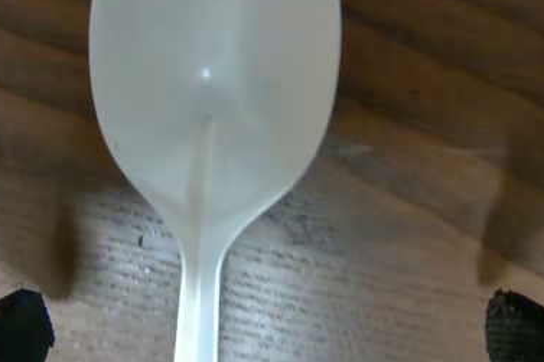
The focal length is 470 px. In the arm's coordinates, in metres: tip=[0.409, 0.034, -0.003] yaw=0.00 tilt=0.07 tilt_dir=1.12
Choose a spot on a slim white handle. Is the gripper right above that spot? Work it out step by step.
Slim white handle: at (198, 297)
Spot straight below the gripper: (256, 290)
Gap right in the picture ≈ -0.012 m
Gap up in the picture ≈ 0.001 m
Picture right, in the arm's axes = (cos(yaw), sin(yaw)) = (cos(0.00), sin(0.00)) = (1.000, 0.000)
Picture up, in the arm's axes = (-sin(yaw), cos(yaw)) = (0.000, 1.000)
Move = gap right · picture right + gap up · picture up = -0.012 · (1.000, 0.000) + 0.001 · (0.000, 1.000) = (-0.012, 0.001) m
Goal = tip + move = (0.409, 0.034) + (-0.012, 0.001) = (0.397, 0.035) m
Length of the move = √((-0.012)² + 0.001²) = 0.012 m
Lined up (within 0.02 m)? 0.012 < 0.02, so yes
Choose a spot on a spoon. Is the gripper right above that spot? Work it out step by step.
Spoon: at (215, 41)
Spot straight below the gripper: (256, 290)
Gap right in the picture ≈ -0.007 m
Gap up in the picture ≈ 0.055 m
Picture right, in the arm's axes = (cos(yaw), sin(yaw)) = (cos(0.00), sin(0.00)) = (1.000, 0.000)
Picture up, in the arm's axes = (-sin(yaw), cos(yaw)) = (0.000, 1.000)
Move = gap right · picture right + gap up · picture up = -0.007 · (1.000, 0.000) + 0.055 · (0.000, 1.000) = (-0.007, 0.055) m
Goal = tip + move = (0.409, 0.034) + (-0.007, 0.055) = (0.402, 0.089) m
Length of the move = √((-0.007)² + 0.055²) = 0.055 m
Lined up (within 0.02 m)? 0.055 ≥ 0.02, so no
